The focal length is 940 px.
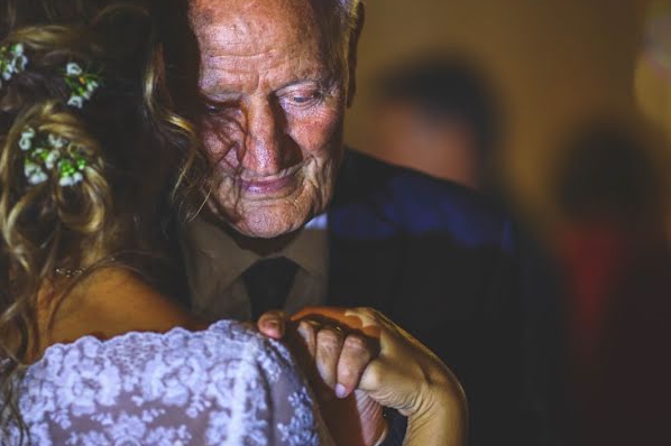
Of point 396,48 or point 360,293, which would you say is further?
point 396,48

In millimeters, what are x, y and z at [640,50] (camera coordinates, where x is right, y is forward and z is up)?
(1749, 5273, 990)

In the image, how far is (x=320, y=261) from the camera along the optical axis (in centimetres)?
198

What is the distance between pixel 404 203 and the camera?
6.75ft

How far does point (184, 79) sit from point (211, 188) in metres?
0.21

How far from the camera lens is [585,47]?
5136 millimetres

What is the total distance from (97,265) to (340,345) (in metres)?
0.32

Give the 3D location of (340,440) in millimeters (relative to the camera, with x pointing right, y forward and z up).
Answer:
(8, 1310, -302)

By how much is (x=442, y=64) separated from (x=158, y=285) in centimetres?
369

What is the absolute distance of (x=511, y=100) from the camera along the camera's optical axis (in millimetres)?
4981

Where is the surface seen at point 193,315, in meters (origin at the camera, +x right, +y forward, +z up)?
(-0.17, 1.14, -0.11)

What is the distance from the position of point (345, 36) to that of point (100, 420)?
3.19 feet

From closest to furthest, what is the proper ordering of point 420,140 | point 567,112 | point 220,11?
point 220,11 → point 420,140 → point 567,112

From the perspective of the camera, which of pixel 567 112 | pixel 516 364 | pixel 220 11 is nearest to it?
pixel 220 11

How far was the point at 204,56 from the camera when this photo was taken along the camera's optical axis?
1.62 m

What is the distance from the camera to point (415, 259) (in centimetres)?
199

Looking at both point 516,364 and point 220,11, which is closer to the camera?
point 220,11

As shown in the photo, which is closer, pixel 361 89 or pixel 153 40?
pixel 153 40

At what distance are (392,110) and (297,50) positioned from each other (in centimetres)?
281

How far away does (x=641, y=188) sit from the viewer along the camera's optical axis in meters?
3.98

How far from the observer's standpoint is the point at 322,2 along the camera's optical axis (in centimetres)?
173

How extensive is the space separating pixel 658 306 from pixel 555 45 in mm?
1911

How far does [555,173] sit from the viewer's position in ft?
16.3
